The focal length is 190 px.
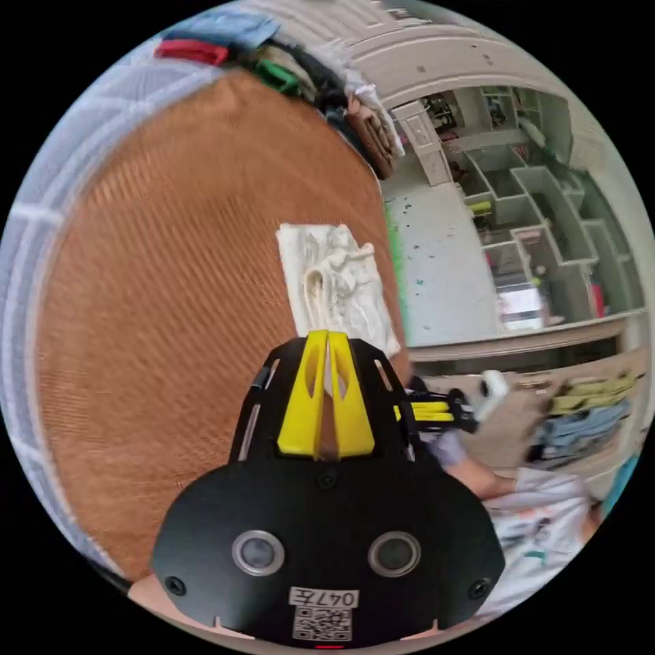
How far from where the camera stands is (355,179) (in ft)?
1.97

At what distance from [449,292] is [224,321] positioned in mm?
1910

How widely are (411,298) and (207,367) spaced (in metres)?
1.97

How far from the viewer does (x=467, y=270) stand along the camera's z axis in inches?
57.74

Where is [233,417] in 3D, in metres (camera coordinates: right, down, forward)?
(-0.117, 0.103, 0.205)

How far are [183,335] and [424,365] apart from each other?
82.93 inches

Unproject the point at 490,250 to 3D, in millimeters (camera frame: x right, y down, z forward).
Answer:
(1562, -805, 1349)

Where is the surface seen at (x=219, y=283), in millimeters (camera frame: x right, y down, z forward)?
(-139, -64, 215)

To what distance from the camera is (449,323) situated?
62.65 inches

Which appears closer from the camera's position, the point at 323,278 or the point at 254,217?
the point at 254,217

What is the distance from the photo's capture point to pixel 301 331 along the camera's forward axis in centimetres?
30.1

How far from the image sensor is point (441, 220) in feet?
5.27

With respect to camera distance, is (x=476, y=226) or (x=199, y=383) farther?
(x=476, y=226)

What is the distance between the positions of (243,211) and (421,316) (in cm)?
185.5

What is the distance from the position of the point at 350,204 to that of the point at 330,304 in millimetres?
400

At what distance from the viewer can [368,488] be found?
0.147 ft

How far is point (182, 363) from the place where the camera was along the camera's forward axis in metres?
0.17

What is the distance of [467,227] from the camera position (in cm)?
144.5

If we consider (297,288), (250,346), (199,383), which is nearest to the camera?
(199,383)

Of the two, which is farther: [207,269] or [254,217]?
[254,217]

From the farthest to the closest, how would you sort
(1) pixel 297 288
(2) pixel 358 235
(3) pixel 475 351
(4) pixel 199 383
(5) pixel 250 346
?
(3) pixel 475 351 > (2) pixel 358 235 > (1) pixel 297 288 > (5) pixel 250 346 > (4) pixel 199 383

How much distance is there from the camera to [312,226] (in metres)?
0.35

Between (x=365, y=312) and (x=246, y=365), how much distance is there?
0.32 m
